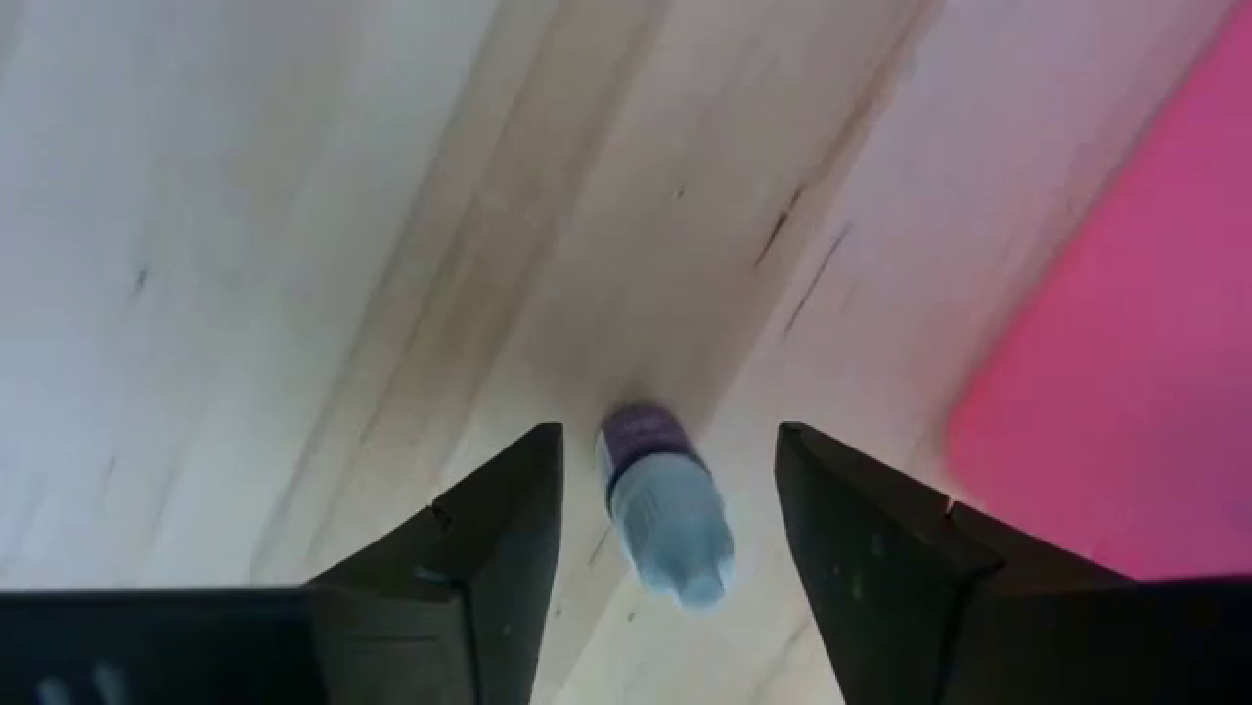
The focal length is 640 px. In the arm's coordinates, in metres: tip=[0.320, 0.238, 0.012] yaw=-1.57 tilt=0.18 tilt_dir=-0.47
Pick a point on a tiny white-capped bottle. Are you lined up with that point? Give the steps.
Tiny white-capped bottle: at (668, 510)
Going straight down, the gripper lands at: (686, 462)
Offset right in the image: about -0.005 m
Offset up in the image: about -0.002 m
Image right, in the arm's axes = (cos(yaw), sin(yaw)) = (cos(-1.57), sin(-1.57)) = (0.001, -1.000)
Image up, in the arm's axes = (-sin(yaw), cos(yaw)) = (1.000, 0.001)
Move = offset right * image right + offset up * image up = -0.005 * (0.001, -1.000) + (-0.002) * (1.000, 0.001) = (-0.002, 0.005) m
Goal = tip + move = (0.320, 0.238) + (-0.002, 0.005) = (0.318, 0.243) m
Distance to move = sqrt((-0.002)^2 + 0.005^2) = 0.005 m
Lined up (within 0.02 m)? 0.005 < 0.02, so yes
